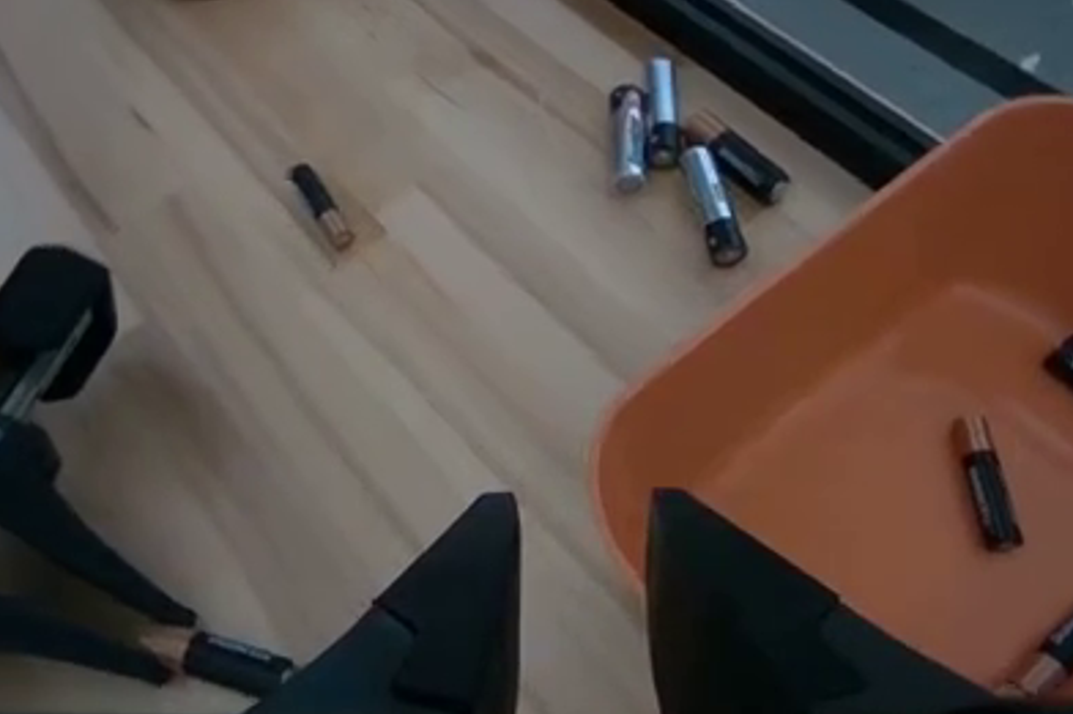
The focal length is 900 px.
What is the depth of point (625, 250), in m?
0.34
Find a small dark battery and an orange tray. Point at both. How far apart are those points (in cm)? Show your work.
Small dark battery: pixel (981, 466), depth ~ 28.0 cm
Orange tray: pixel (1005, 253), depth ~ 30.0 cm
Offset across the image ~ 7.3 cm
Depth offset = 30.0 - 28.0 = 2.0 cm
Distance = sqrt(offset across the image**2 + depth offset**2) = sqrt(7.3**2 + 2.0**2) = 7.6 cm
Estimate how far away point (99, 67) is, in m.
0.42
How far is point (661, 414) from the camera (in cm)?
24.4
